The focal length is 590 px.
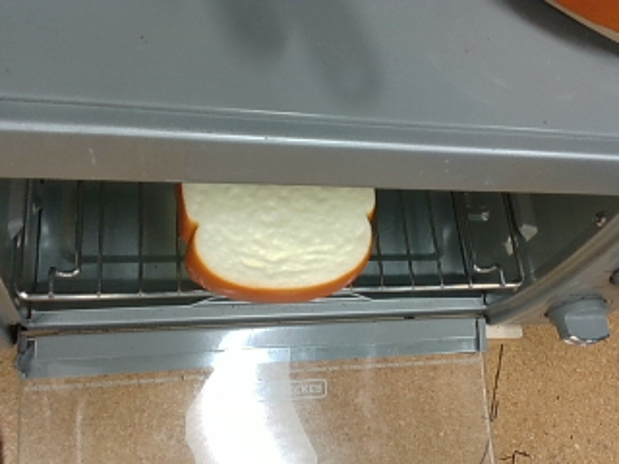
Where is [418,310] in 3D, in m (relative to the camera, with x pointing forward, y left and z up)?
(0.379, -0.063, -0.051)

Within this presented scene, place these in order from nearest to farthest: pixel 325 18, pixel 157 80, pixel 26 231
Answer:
pixel 157 80
pixel 325 18
pixel 26 231

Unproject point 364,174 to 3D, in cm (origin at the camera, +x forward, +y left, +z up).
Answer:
(22.7, -1.7, 2.2)

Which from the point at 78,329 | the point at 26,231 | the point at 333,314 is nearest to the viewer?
the point at 26,231

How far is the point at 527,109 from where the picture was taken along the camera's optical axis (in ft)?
0.783

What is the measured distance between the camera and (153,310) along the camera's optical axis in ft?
1.084

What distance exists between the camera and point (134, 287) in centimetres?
33.7

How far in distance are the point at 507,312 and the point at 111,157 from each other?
0.906 feet

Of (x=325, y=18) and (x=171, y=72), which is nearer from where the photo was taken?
(x=171, y=72)

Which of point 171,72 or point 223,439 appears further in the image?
point 223,439

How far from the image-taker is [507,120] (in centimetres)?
23.4

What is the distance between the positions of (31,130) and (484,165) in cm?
16.2

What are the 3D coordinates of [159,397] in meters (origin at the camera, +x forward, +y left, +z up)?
(0.357, 0.096, -0.100)

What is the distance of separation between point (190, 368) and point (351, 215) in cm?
13.7

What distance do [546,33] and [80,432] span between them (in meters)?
0.319

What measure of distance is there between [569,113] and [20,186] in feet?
0.798

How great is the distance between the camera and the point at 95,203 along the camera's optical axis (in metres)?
0.346

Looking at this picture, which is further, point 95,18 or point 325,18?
point 325,18

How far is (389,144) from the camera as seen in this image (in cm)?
21.8

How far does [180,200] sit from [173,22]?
100mm

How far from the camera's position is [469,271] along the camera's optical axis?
36.5 cm

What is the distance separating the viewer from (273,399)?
0.373m

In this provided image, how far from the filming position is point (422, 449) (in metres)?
0.391
